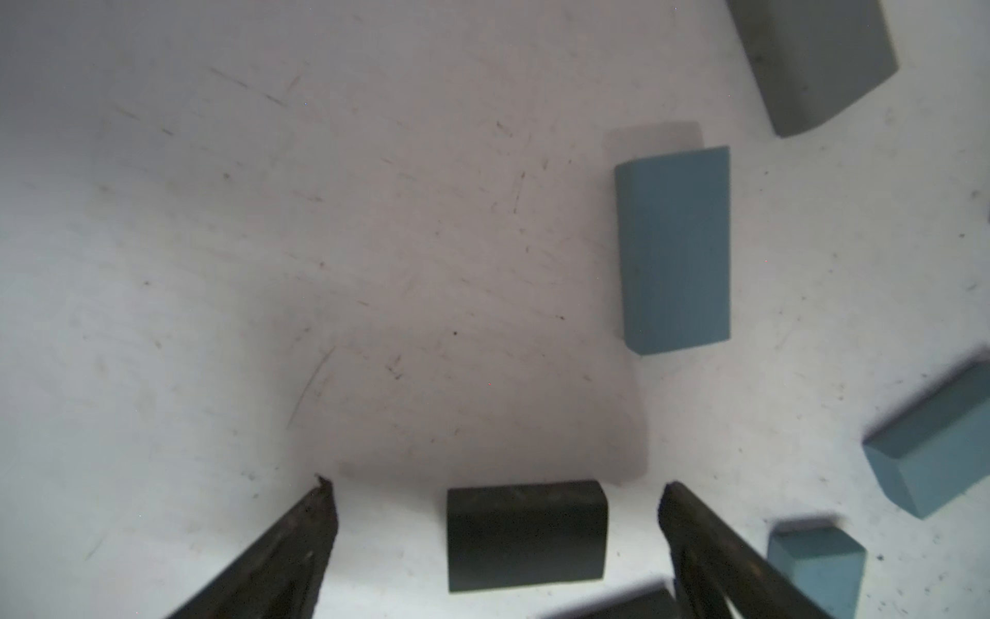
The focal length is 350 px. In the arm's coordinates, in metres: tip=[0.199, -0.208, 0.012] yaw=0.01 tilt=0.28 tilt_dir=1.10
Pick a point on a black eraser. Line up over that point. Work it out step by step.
Black eraser: pixel (528, 536)
Spot straight below the gripper: (493, 499)
Error right in the image ≈ 0.009 m
Error up in the image ≈ -0.008 m
Image right, in the arm's axes = (cos(yaw), sin(yaw)) = (cos(0.01), sin(0.01)) = (1.000, 0.010)
Image up, in the arm's axes = (-sin(yaw), cos(yaw)) = (-0.010, 1.000)
Move = error right * image right + error up * image up = 0.009 * (1.000, 0.010) + (-0.008) * (-0.010, 1.000) = (0.009, -0.008) m
New position = tip + move = (0.199, -0.208) + (0.009, -0.008) = (0.208, -0.216) m
Distance to move = sqrt(0.009^2 + (-0.008)^2) = 0.012 m
Lined up before the move (within 0.02 m)? 0.012 < 0.02, so yes
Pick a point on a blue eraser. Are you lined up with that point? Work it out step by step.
Blue eraser: pixel (671, 250)
Spot straight below the gripper: (493, 499)
Error right in the image ≈ 0.043 m
Error up in the image ≈ 0.064 m
Image right, in the arm's axes = (cos(yaw), sin(yaw)) = (cos(0.01), sin(0.01)) = (1.000, 0.010)
Image up, in the arm's axes = (-sin(yaw), cos(yaw)) = (-0.010, 1.000)
Move = error right * image right + error up * image up = 0.043 * (1.000, 0.010) + 0.064 * (-0.010, 1.000) = (0.042, 0.064) m
New position = tip + move = (0.199, -0.208) + (0.042, 0.064) = (0.241, -0.144) m
Distance to move = sqrt(0.042^2 + 0.064^2) = 0.077 m
Lined up (within 0.02 m)? 0.077 >= 0.02, so no
